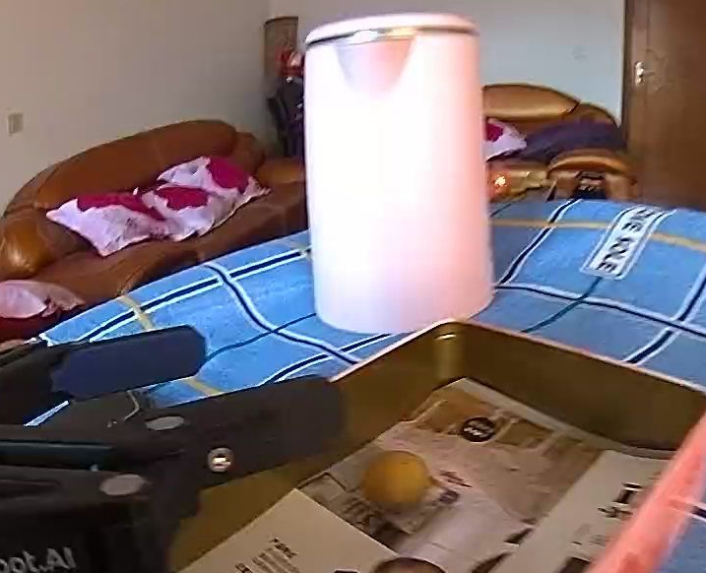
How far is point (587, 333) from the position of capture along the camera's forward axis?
37.2 cm

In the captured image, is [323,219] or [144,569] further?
[323,219]

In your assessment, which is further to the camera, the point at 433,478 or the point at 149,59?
the point at 149,59

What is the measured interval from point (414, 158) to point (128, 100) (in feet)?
10.87

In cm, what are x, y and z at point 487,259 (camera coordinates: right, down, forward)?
(9.8, -2.1, 44.0)

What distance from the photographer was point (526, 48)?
3917 mm

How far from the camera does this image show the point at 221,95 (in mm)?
3976

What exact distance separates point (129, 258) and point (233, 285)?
173.6 cm

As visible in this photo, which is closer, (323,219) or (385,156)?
(385,156)

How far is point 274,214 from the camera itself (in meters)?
2.80

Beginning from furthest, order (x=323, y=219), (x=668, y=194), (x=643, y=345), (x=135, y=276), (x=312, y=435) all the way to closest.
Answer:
(x=668, y=194) → (x=135, y=276) → (x=323, y=219) → (x=643, y=345) → (x=312, y=435)

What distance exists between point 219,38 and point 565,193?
100.70 inches

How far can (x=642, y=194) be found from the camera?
403.6cm

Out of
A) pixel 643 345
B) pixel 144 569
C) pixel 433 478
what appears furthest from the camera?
pixel 643 345

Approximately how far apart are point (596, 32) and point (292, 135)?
2.18 meters

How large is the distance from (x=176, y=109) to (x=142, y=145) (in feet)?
2.50

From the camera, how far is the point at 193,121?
3411mm

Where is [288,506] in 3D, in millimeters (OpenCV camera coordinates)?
(-32, 94, 254)

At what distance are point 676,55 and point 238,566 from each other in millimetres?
4464

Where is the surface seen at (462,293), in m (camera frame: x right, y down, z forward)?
(0.077, 0.005, 0.423)

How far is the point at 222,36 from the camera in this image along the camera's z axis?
12.891 feet

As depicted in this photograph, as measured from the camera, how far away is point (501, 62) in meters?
4.00

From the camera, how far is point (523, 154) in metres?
3.38
